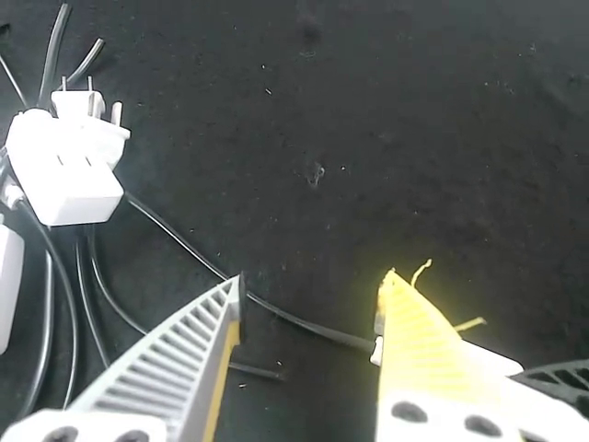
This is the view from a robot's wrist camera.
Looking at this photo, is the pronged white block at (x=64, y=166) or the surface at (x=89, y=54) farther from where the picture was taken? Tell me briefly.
Probably the surface at (x=89, y=54).
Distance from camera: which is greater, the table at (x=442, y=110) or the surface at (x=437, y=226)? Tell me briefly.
The table at (x=442, y=110) is further.
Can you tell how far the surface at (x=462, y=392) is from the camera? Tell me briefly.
That's 80 mm.
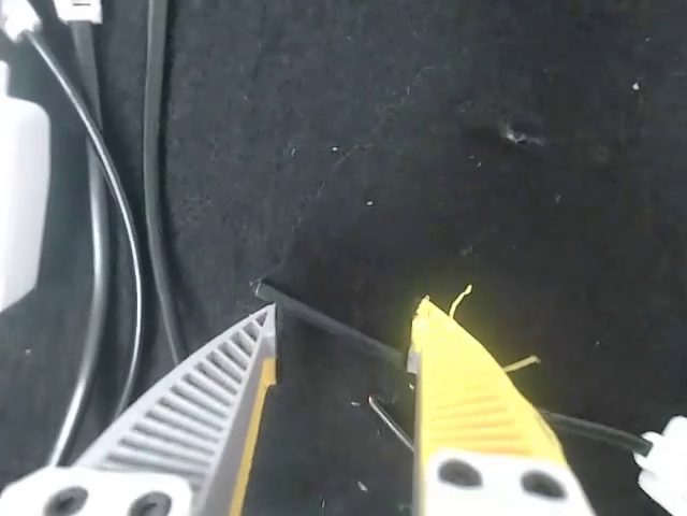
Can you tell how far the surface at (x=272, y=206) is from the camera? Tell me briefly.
That's 136 mm.
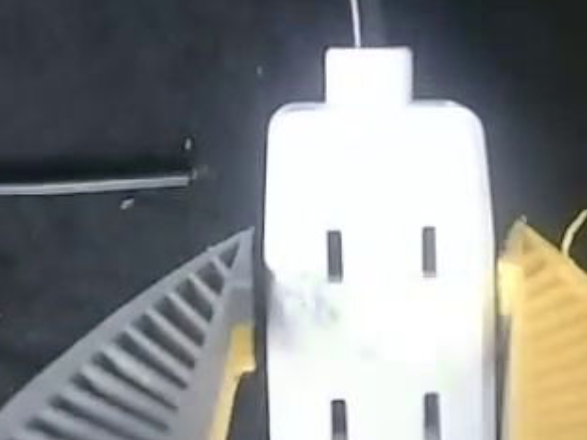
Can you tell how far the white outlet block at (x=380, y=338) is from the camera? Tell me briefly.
That's 120 mm.
